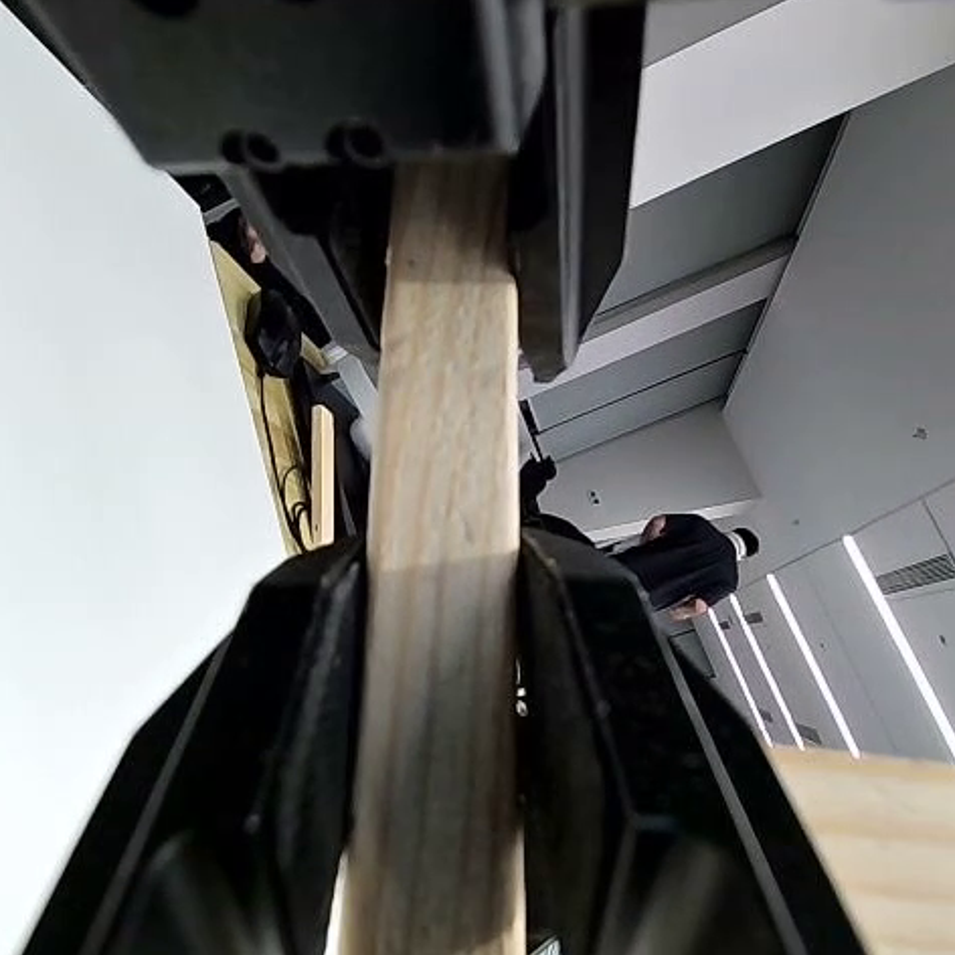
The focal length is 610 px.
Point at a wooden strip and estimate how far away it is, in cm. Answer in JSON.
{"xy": [436, 866], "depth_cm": 7.4}
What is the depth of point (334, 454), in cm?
62.4
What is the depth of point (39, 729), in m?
0.225
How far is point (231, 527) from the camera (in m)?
0.402
